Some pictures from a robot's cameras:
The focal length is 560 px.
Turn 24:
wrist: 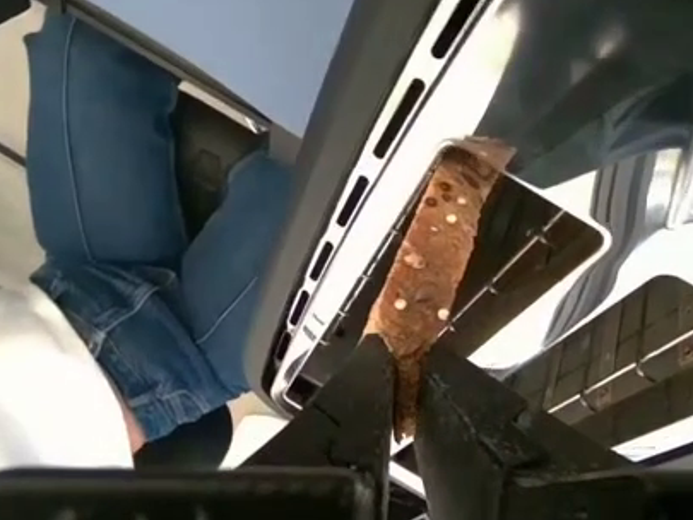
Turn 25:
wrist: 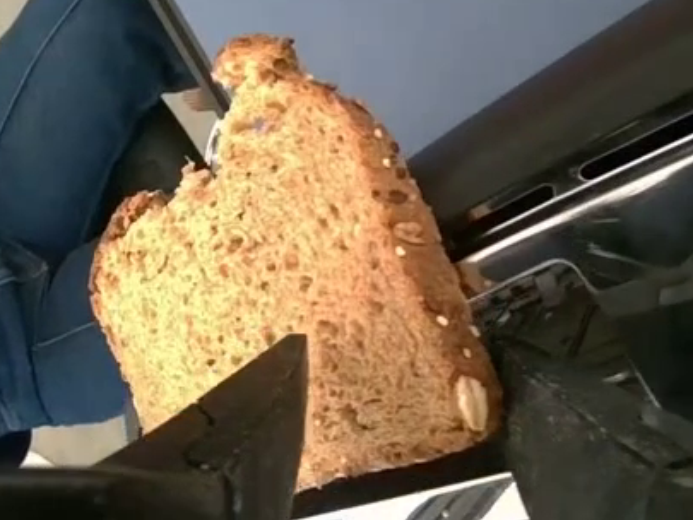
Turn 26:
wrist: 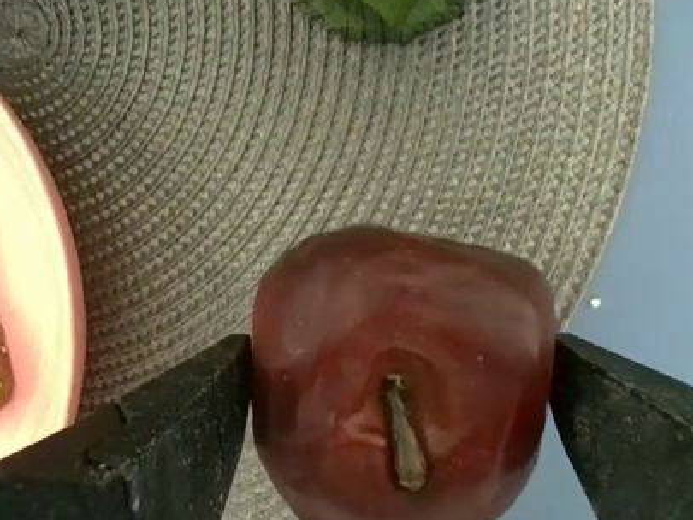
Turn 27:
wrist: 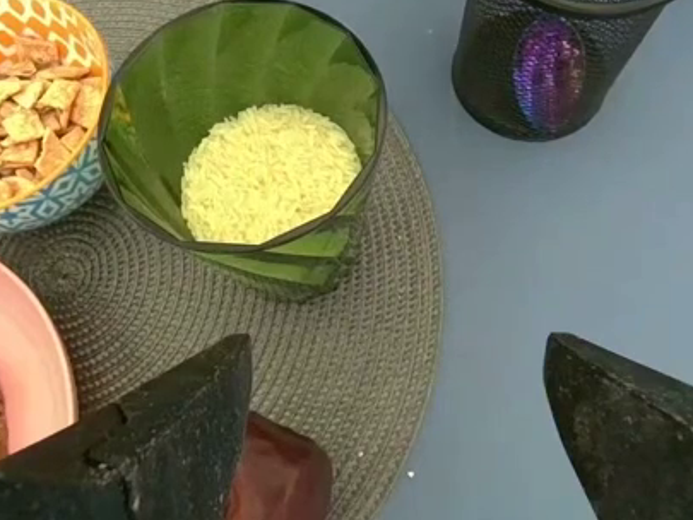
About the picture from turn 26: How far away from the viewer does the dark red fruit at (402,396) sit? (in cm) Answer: It's about 9 centimeters away.
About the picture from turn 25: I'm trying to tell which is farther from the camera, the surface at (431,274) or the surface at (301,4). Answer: The surface at (301,4), it's more distant.
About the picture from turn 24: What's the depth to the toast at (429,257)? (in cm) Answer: Close to 11 centimeters.
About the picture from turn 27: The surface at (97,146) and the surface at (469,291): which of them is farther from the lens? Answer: Probably the surface at (469,291).
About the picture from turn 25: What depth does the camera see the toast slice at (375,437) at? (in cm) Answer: That's 12 centimeters.
